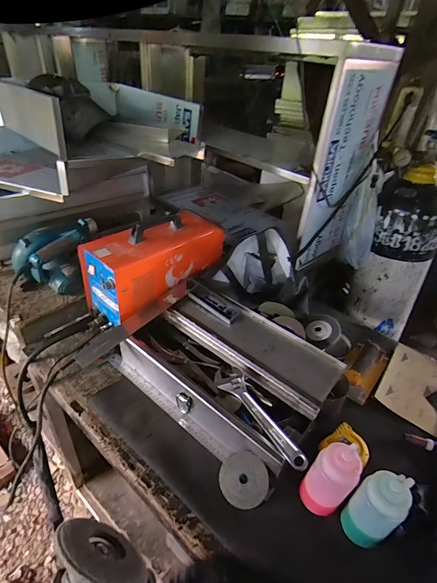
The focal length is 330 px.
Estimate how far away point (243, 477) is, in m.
0.59
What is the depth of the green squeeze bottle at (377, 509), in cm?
52.3
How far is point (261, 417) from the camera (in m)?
0.63
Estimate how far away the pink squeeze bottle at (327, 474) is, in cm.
55.6
